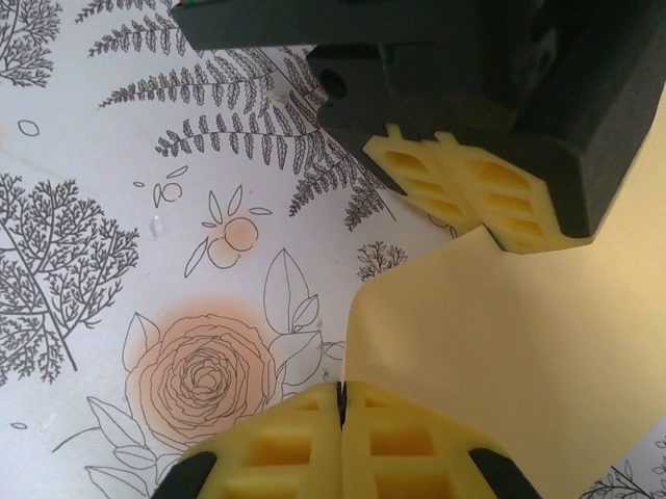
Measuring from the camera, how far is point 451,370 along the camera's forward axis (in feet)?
0.375

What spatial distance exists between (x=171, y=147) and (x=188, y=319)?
54mm

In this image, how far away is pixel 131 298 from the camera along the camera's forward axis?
116mm

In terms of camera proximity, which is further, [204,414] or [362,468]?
[204,414]

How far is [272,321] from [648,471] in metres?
0.136

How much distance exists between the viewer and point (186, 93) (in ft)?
0.431

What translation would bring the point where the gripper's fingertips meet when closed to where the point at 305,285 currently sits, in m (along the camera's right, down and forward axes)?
(-0.011, -0.024, 0.033)

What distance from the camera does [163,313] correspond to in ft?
0.384

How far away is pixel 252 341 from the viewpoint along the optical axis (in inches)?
4.73

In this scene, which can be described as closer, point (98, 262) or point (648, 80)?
point (648, 80)

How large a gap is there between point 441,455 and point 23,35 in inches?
6.39

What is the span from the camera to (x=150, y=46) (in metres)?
0.132

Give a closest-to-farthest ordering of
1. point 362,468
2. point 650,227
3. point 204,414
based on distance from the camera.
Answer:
point 362,468
point 204,414
point 650,227

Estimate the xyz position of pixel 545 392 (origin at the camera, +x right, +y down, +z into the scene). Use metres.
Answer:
(0.064, 0.044, 0.122)

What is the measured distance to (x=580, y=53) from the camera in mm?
54

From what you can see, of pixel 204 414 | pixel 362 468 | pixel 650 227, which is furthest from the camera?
pixel 650 227

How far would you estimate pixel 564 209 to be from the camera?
0.071m

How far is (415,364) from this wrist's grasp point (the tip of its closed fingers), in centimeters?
2.8

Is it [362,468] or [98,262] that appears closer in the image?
[362,468]

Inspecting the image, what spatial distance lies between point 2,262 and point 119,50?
7.4cm

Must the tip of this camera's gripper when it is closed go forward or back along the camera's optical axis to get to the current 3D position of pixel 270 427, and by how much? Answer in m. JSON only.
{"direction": "back", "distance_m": 0.023}

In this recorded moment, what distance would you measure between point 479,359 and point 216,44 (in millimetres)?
103

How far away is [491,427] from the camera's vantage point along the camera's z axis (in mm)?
117

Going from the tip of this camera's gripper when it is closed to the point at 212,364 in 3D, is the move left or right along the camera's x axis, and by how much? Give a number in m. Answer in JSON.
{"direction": "left", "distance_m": 0.037}

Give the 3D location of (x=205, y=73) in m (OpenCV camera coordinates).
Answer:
(-0.043, -0.058, 0.134)

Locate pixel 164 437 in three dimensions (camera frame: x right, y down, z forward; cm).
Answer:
(-4.7, 5.2, 11.1)
